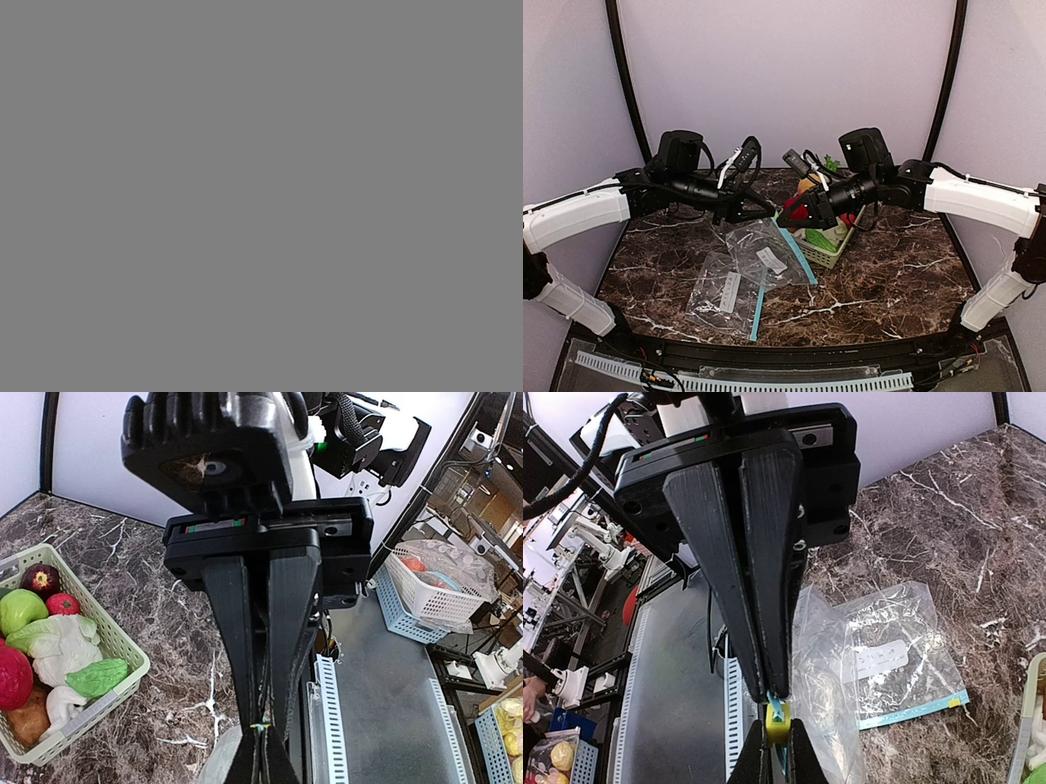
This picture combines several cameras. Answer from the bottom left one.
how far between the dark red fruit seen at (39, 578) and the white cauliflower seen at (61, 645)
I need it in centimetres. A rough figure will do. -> About 13 centimetres.
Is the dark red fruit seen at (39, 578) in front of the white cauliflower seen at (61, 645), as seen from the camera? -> No.
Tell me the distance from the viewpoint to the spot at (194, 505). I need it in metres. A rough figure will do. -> It's 0.08 metres away.
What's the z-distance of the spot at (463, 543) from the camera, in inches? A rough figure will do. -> It's 25 inches away.
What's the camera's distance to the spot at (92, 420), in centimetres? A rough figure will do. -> Close to 55 centimetres.
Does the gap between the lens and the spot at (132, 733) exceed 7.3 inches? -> Yes.
